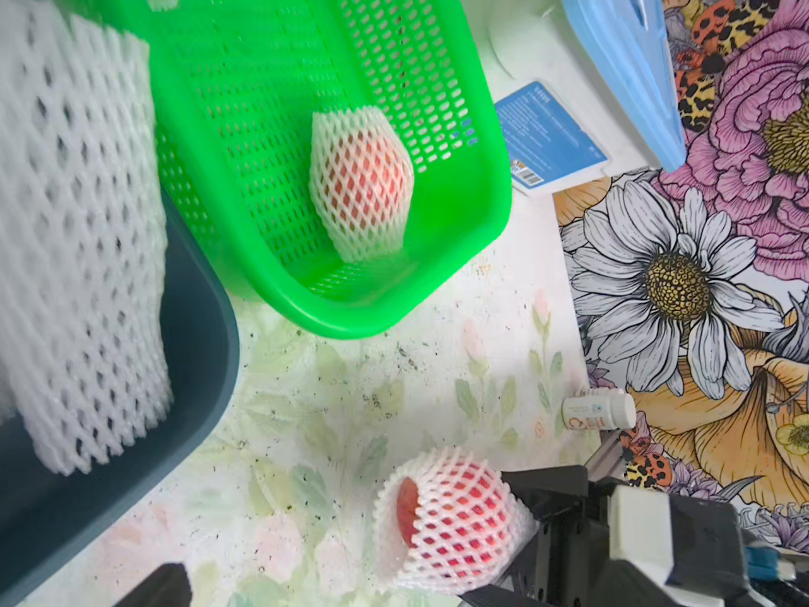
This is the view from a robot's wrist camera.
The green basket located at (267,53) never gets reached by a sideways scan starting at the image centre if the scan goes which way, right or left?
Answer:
Right.
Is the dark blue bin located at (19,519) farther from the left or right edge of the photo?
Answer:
Right.
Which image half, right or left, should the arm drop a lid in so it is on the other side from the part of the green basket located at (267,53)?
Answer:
Right.
